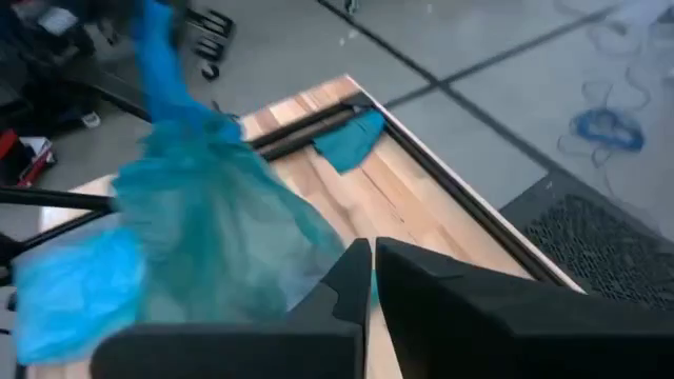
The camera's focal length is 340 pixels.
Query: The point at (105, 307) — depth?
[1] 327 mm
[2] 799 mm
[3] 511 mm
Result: 3
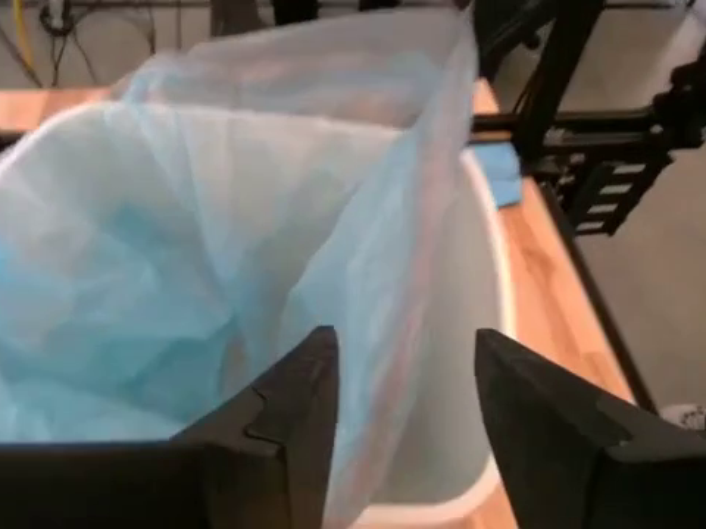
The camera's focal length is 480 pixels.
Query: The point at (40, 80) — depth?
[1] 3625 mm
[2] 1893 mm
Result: 2
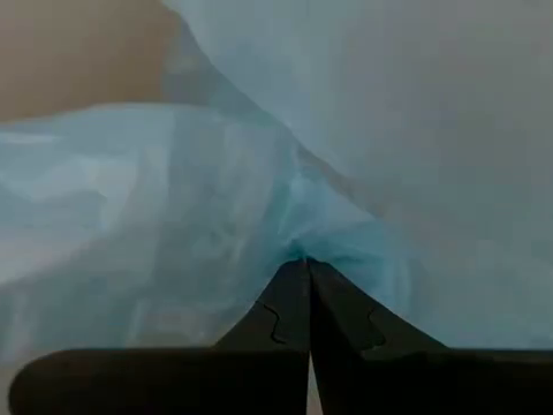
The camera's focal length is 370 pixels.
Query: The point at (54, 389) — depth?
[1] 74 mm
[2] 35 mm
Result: 2
